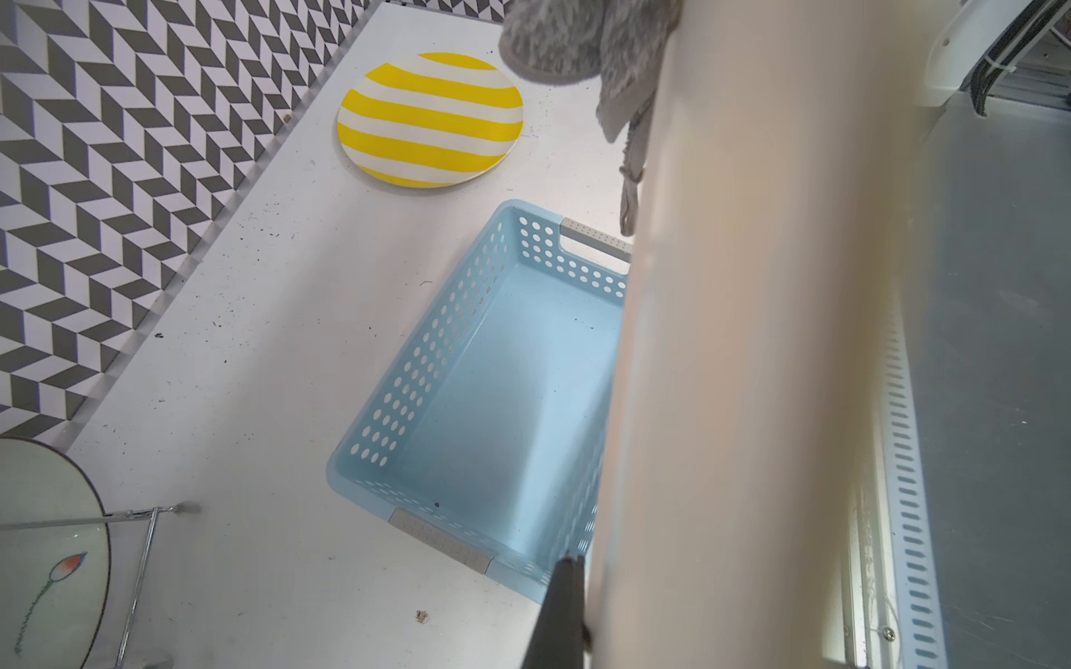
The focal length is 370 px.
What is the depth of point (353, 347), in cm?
41.4
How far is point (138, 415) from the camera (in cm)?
38.4
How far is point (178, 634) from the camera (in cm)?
32.0
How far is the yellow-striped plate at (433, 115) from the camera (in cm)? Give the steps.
True size: about 26.1 cm
Opposite edges: (337, 120), (522, 120)
Size in the image = 522 - 337 = 185 px
Distance from the camera = focal length * true size / size in the image = 370 * 26.1 / 185 = 52.2 cm
